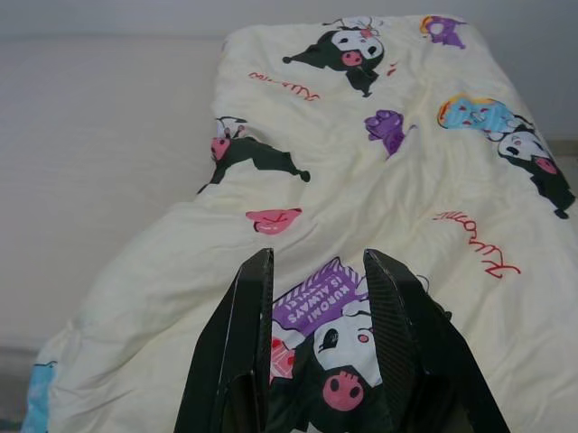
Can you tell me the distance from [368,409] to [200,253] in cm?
23.4

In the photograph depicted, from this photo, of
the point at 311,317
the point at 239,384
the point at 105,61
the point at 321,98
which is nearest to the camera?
the point at 239,384

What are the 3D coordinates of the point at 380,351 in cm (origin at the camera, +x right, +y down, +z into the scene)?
(2.5, 3.7, 10.0)

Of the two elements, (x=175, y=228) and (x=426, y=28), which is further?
(x=426, y=28)

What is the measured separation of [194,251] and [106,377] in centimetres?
14.8

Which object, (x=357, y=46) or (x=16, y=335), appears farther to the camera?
(x=357, y=46)

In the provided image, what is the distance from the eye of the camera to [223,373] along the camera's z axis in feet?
0.23

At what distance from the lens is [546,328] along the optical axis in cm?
39.9

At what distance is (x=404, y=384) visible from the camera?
7.9 centimetres

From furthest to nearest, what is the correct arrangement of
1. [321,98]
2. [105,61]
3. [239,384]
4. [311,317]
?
[105,61], [321,98], [311,317], [239,384]

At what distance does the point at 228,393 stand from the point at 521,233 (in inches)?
20.07

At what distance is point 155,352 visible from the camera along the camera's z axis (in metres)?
0.38

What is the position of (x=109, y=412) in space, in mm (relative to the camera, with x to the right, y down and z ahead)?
(-168, 188, 356)

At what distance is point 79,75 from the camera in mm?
857

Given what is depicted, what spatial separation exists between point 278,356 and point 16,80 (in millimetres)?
906

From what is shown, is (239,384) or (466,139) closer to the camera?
(239,384)

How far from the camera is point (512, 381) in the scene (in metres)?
0.37

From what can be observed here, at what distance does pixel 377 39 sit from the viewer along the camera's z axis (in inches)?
31.31

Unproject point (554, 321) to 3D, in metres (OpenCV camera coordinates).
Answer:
(0.288, 0.115, 0.403)

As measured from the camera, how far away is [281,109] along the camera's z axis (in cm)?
63.6

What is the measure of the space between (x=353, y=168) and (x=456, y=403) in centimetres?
50.7

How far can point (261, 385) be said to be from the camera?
0.07 meters

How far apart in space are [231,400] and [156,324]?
1.151 ft
